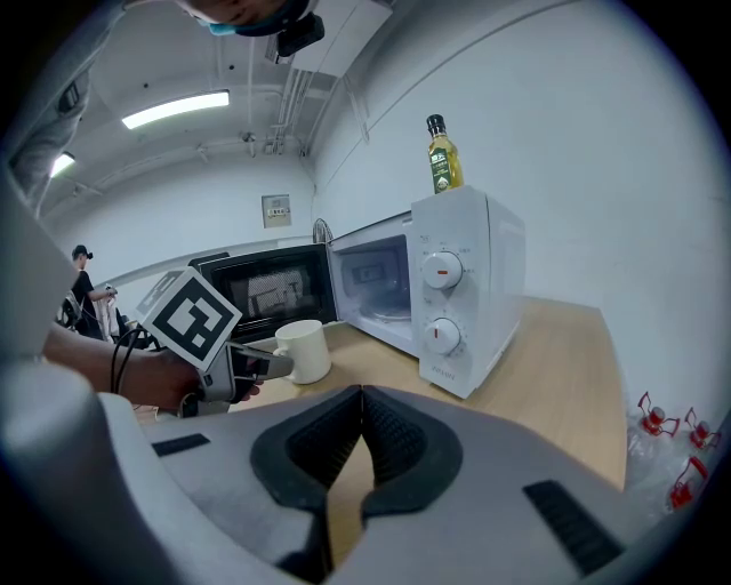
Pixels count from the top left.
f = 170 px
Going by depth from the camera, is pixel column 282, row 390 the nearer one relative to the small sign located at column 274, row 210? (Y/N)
Y

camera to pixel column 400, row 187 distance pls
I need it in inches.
43.6 in

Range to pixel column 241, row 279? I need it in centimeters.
39.4 cm

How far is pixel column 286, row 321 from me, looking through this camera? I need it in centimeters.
45.8 cm

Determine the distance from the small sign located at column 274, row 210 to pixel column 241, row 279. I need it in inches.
108.2 in

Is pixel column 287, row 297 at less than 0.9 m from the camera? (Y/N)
Y

